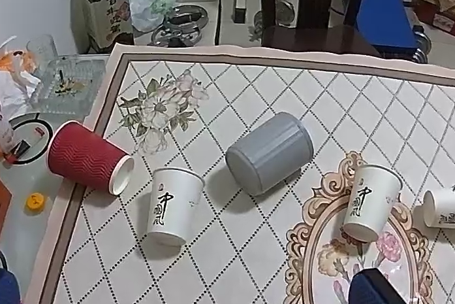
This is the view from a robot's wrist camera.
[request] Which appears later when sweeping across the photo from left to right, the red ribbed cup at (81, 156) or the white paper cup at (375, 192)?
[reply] the white paper cup
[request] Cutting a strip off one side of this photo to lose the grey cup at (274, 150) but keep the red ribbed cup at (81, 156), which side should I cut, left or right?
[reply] right
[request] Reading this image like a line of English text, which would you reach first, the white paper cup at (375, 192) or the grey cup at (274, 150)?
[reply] the grey cup
